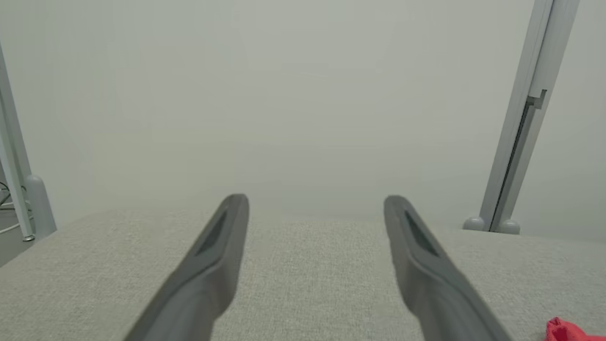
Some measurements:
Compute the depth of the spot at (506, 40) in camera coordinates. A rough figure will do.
Approx. 60 centimetres.
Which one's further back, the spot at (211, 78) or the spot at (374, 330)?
The spot at (211, 78).
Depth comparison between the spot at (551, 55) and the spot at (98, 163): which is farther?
The spot at (98, 163).
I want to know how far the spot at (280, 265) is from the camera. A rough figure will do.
Approx. 36 centimetres.
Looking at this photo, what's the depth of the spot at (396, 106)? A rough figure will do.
Approx. 67 centimetres.
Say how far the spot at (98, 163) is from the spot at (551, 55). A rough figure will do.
Approx. 93 centimetres.
